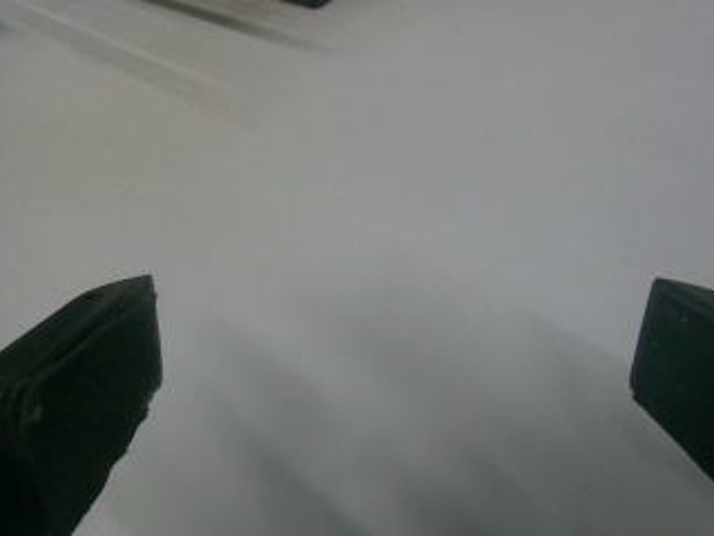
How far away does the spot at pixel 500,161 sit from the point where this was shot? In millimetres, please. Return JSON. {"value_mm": 203}
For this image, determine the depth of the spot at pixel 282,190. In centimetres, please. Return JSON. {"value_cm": 20.3}
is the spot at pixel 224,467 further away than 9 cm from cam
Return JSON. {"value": true}
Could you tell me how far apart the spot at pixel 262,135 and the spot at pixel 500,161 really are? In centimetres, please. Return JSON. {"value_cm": 11.0}
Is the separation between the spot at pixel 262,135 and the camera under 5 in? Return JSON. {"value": false}
